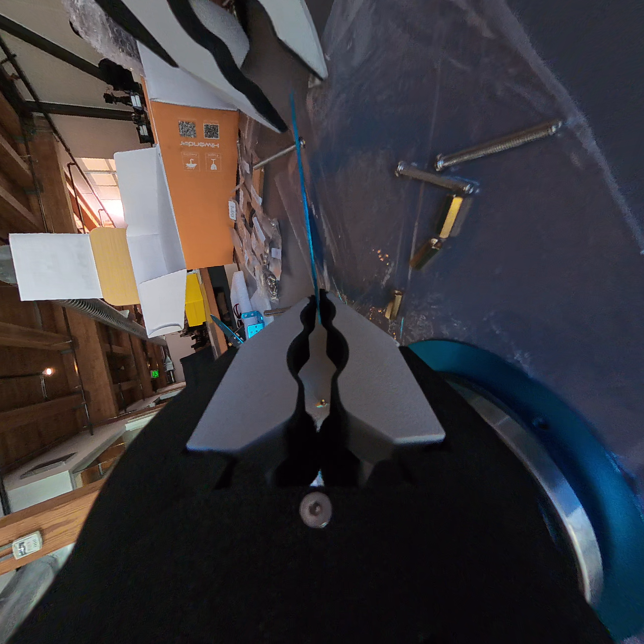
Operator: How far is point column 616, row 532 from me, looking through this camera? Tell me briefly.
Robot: Point column 616, row 532 sits 8.1 cm from the camera.
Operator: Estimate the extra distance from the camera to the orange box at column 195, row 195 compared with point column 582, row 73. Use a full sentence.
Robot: From the viewpoint, the orange box at column 195, row 195 is farther than point column 582, row 73 by approximately 29.6 cm.
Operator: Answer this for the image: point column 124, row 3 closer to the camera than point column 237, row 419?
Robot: No
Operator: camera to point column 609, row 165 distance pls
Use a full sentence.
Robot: Measured from the camera, point column 609, row 165 is 6.7 cm away.
